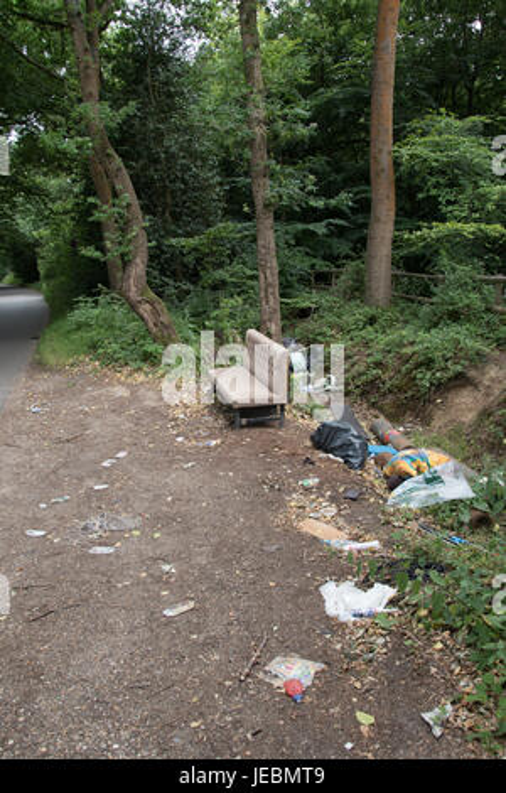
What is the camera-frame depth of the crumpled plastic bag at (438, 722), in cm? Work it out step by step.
Edge pixels: (426, 724), (451, 706)
True span parallel to the image plane ~ 14.1 cm
Apparent span = sqrt((451 - 426)**2 + (724 - 706)**2) = 31 px
Focal length ~ 510 px
Distance = focal length * true span / apparent span = 510 * 14.1 / 31 = 232.0 cm
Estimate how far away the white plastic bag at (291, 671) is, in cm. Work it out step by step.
Edge pixels: (261, 670), (320, 671)
True span parallel to the image plane ~ 31.2 cm
Apparent span = sqrt((320 - 261)**2 + (671 - 670)**2) = 59 px
Distance = focal length * true span / apparent span = 510 * 31.2 / 59 = 269.7 cm
